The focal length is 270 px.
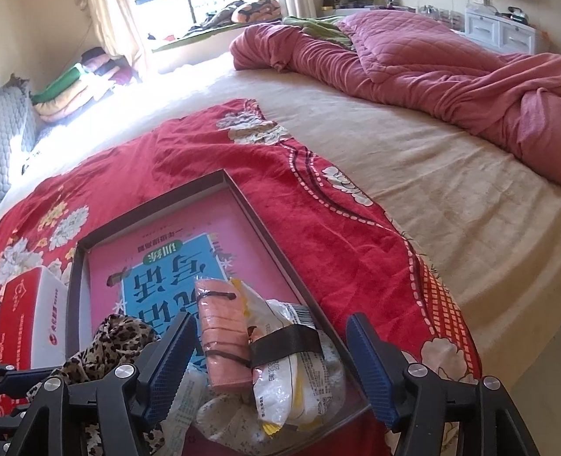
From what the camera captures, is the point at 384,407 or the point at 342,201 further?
the point at 342,201

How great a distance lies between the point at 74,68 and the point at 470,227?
2.145 metres

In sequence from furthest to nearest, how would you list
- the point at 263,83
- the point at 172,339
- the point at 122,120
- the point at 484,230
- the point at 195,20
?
1. the point at 195,20
2. the point at 122,120
3. the point at 263,83
4. the point at 484,230
5. the point at 172,339

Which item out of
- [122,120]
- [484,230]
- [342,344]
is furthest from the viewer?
[122,120]

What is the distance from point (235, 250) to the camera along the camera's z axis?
271mm

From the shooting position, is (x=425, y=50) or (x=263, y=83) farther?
(x=263, y=83)

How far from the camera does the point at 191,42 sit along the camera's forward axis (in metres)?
2.234

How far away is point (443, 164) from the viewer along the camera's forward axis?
328 mm

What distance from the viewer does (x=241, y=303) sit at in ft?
0.643

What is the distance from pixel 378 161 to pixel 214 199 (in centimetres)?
22.5

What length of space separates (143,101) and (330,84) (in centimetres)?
80.5

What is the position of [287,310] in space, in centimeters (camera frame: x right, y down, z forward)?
(0.5, 5.3, 16.8)

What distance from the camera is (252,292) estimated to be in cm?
17.0

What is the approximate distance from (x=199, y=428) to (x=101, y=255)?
0.848 ft

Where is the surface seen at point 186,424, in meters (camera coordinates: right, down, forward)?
(-0.059, 0.122, 0.129)

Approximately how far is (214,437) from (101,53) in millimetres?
2933

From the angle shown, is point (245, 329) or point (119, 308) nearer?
point (245, 329)

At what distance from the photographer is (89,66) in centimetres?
147.6

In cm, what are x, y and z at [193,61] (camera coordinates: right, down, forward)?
(-88.9, -176.2, 234.2)

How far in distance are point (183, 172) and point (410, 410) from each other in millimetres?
422

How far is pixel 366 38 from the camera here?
631mm

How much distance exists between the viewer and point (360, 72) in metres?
0.537

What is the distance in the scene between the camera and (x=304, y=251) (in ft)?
0.835
